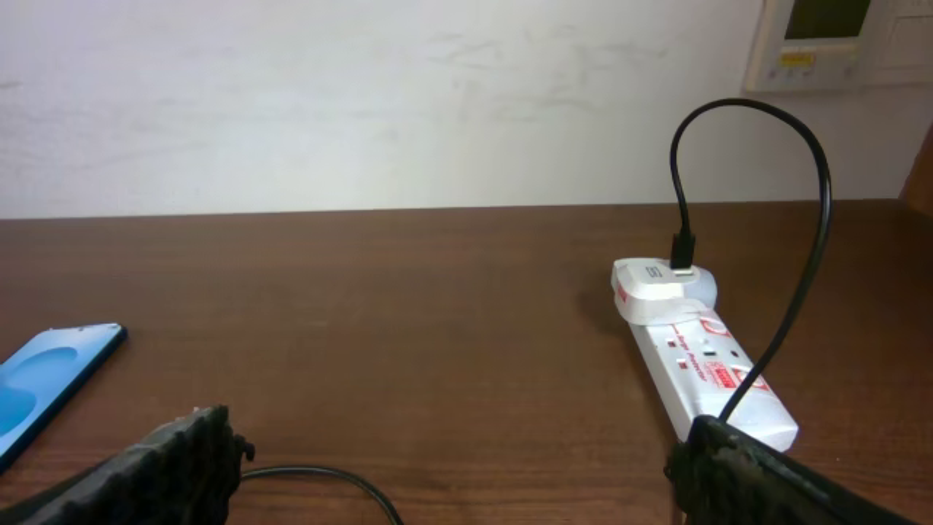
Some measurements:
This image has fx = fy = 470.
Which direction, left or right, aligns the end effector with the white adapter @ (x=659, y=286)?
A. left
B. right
B
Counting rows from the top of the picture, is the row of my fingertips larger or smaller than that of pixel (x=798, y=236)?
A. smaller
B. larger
B
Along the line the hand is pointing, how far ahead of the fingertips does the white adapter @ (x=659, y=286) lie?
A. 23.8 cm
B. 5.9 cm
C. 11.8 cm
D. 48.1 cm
A
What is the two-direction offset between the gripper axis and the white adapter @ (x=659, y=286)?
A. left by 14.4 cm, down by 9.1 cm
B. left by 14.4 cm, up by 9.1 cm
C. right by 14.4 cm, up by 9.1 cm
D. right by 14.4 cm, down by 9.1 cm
D
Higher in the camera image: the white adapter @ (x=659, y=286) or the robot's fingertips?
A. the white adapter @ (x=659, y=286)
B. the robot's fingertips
A
